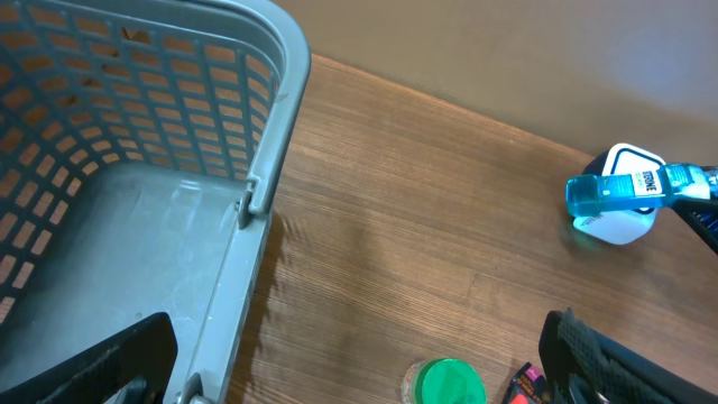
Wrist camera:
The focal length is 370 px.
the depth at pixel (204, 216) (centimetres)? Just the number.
46.3

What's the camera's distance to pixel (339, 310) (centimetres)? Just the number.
45.4

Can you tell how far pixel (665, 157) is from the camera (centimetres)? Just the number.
58.8

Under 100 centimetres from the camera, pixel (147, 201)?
yes

